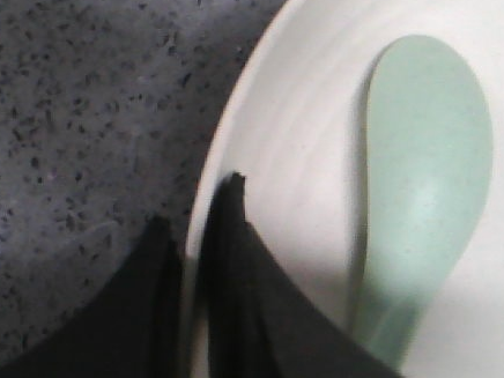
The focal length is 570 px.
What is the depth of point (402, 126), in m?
0.155
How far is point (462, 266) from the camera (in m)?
0.161
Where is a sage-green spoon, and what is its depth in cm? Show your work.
Location: (429, 126)
Endpoints: (417, 323), (435, 39)
Apparent span = √((435 - 417)² + (323 - 39)²) = 285 px
Physical span ≈ 7.8 cm
Depth = focal length · physical span / apparent span = 570 · 7.8 / 285 = 15.6 cm
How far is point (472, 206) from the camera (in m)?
0.157
